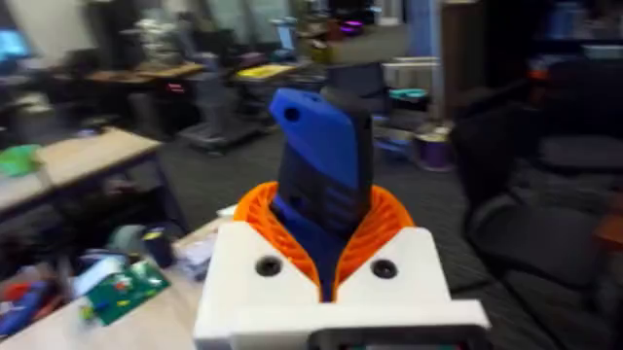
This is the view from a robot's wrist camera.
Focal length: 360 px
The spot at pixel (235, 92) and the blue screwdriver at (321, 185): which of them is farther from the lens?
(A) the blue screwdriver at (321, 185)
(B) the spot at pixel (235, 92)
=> B
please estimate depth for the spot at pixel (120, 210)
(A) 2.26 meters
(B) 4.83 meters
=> A
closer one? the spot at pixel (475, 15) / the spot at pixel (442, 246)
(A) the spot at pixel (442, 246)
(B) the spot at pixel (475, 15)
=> A
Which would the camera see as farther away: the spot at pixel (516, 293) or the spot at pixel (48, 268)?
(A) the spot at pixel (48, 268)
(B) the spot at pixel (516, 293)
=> B
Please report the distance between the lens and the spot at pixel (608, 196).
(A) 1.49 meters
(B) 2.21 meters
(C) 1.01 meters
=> B
